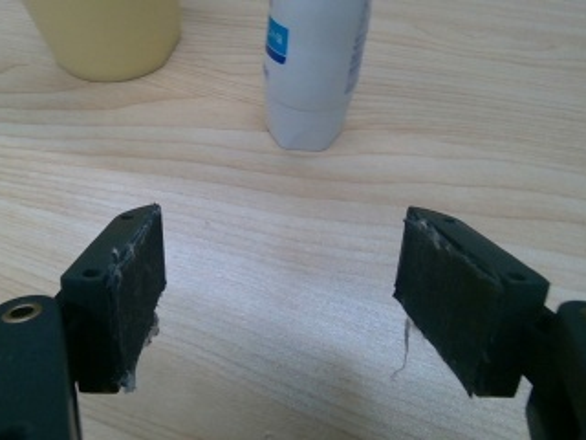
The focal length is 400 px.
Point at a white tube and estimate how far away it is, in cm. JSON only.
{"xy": [317, 28], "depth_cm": 12.9}
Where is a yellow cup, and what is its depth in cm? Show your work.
Pixel: (110, 37)
Edge pixels: (46, 40), (176, 40)
Apparent span = 176 − 46 = 130 px
True span ≈ 6.5 cm
Depth = focal length × true span / apparent span = 400 × 6.5 / 130 = 20.0 cm
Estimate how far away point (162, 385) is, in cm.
12.6
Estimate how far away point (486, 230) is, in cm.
15.5
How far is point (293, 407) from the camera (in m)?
0.121
